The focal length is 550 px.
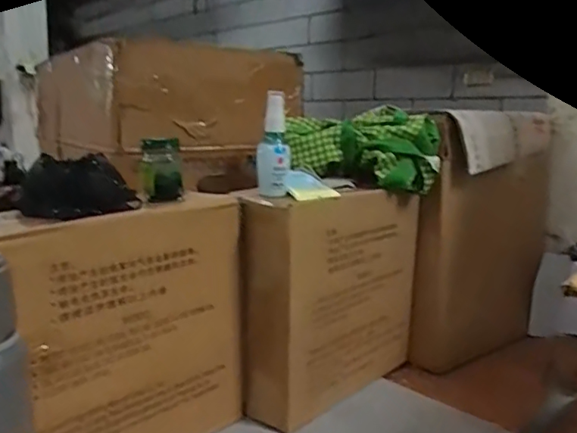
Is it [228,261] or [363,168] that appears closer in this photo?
[228,261]

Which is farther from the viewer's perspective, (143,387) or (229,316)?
(229,316)

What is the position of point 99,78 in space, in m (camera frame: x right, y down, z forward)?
(-0.273, -0.200, 0.798)

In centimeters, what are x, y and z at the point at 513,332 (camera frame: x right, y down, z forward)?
(38.3, 19.8, 94.0)

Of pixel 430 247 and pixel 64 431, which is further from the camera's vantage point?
pixel 430 247

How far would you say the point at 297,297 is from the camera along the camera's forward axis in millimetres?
622

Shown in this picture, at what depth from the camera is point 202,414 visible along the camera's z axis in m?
0.622

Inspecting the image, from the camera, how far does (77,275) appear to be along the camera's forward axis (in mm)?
499

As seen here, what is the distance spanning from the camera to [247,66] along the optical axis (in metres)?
0.856

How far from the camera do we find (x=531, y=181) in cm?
94.0

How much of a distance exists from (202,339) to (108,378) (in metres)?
0.113

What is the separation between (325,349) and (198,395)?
0.162 meters

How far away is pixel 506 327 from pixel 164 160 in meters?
0.643

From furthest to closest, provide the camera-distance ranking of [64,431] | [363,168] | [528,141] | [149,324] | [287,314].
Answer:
1. [528,141]
2. [363,168]
3. [287,314]
4. [149,324]
5. [64,431]

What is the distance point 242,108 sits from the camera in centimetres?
86.9

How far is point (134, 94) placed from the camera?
77.3 centimetres

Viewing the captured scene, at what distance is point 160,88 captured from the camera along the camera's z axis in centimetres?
79.7

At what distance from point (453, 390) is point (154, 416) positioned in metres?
0.461

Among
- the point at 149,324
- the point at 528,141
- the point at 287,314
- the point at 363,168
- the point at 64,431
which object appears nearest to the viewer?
the point at 64,431

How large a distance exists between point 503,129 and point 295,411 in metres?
0.510

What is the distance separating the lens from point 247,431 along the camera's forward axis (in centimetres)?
63.1

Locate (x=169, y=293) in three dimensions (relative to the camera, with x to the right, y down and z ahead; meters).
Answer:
(-0.124, 0.080, 0.573)

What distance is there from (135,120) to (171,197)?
0.226 metres
